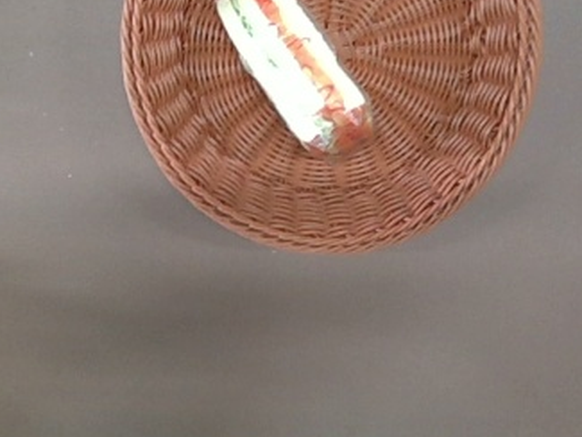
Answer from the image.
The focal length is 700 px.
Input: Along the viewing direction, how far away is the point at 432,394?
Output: 61.3 cm
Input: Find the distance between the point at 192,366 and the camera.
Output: 61.3 cm
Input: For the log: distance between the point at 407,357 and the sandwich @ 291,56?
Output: 29.3 cm
